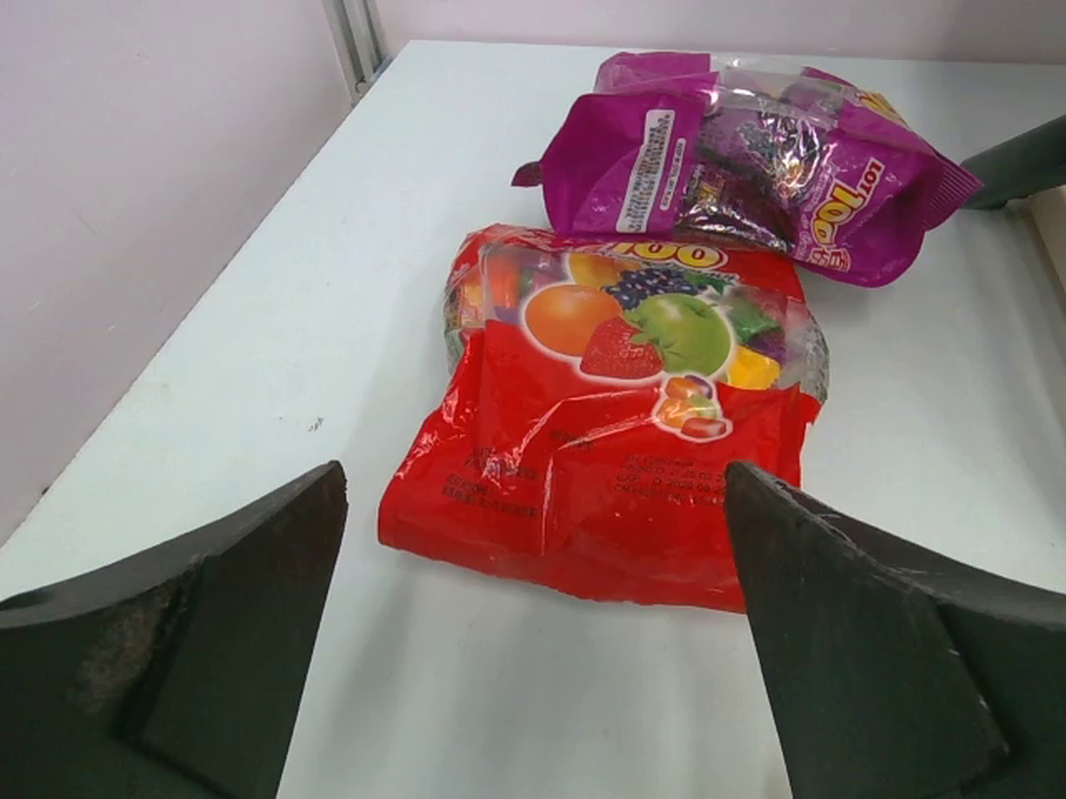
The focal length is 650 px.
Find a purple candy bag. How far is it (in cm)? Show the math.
Pixel: (690, 148)
Endpoints: (561, 129), (965, 199)
Size in the image = √((965 − 561)² + (199 − 129)²) = 410 px
Actual size ≈ 16.0 cm
Depth = focal length × actual size ÷ size in the image = 650 × 16.0 ÷ 410 = 25.4 cm
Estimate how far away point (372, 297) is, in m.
0.336
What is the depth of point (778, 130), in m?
0.255
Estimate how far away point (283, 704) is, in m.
0.114
